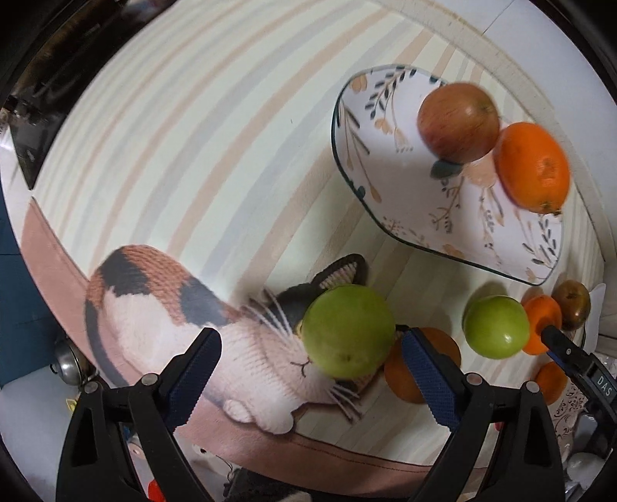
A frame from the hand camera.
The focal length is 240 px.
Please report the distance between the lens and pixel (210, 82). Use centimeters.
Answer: Approximately 15.6 centimeters
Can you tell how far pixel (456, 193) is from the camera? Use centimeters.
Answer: Approximately 16.1 centimeters
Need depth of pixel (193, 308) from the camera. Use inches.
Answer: Approximately 6.3 inches
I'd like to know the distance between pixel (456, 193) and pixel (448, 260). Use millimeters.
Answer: Approximately 55 millimeters
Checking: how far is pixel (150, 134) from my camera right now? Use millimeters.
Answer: Approximately 154 millimeters
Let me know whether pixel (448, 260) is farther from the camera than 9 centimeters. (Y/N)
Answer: Y
